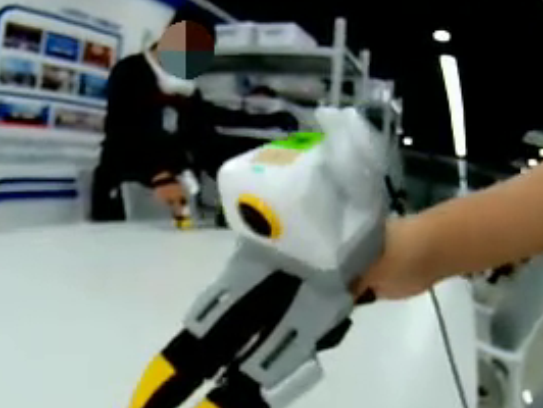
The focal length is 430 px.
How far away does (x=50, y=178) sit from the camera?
2420 millimetres

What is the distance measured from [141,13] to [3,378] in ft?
10.151

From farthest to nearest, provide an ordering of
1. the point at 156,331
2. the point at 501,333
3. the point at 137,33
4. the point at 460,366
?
1. the point at 137,33
2. the point at 501,333
3. the point at 460,366
4. the point at 156,331

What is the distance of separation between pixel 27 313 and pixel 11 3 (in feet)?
7.408

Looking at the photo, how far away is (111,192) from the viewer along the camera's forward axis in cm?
154.5

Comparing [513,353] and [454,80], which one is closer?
[513,353]

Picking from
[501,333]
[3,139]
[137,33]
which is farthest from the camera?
[137,33]

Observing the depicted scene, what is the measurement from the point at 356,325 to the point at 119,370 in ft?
1.516

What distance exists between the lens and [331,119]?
0.209m

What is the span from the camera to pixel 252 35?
278.4cm

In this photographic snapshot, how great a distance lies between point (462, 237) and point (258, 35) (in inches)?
108.69

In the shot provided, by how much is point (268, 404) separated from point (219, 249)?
1056 millimetres

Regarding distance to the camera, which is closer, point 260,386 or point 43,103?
point 260,386

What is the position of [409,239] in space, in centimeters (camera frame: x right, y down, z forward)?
(8.3, 1.7, 25.1)

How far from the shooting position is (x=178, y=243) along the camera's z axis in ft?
4.024

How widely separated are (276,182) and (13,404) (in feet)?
1.041

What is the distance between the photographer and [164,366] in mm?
217

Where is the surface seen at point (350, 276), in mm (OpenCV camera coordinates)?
(40, 35, 215)

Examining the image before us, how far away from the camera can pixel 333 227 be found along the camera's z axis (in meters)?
0.199

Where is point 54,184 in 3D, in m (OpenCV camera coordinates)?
(-1.321, -0.163, 2.446)

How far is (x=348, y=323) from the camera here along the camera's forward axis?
21.9cm

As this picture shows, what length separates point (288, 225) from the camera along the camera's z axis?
0.200 metres

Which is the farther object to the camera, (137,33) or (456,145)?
(456,145)
